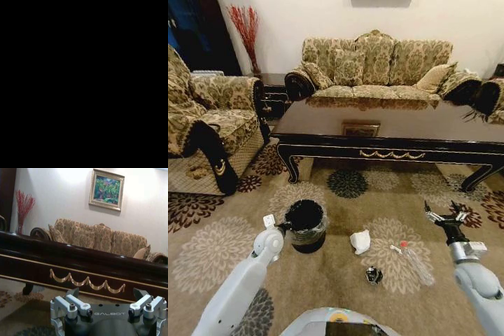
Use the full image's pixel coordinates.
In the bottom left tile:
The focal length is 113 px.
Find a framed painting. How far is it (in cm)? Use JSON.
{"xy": [106, 189], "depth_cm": 273.5}
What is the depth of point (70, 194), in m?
2.723
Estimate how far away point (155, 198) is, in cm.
277.6
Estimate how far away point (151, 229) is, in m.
2.767
